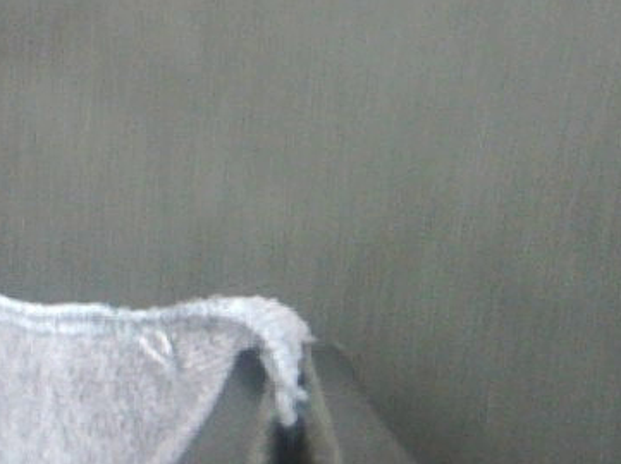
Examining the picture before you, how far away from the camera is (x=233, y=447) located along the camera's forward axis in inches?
3.55

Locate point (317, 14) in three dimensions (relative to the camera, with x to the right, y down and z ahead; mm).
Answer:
(3, -90, 352)

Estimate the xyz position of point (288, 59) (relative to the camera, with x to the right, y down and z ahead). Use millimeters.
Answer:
(-9, -69, 340)

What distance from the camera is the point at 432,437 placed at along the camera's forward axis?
266mm

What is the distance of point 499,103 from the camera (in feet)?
1.068

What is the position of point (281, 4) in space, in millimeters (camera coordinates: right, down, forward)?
(-12, -95, 354)

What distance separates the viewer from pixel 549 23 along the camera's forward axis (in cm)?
33.1

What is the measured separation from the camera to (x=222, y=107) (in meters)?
0.324

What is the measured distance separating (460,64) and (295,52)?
0.215 ft

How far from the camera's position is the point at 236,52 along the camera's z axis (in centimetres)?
34.0

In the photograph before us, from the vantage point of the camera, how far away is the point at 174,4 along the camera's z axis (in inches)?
13.70

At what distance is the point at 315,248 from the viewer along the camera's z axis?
295mm

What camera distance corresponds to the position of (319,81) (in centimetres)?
33.5
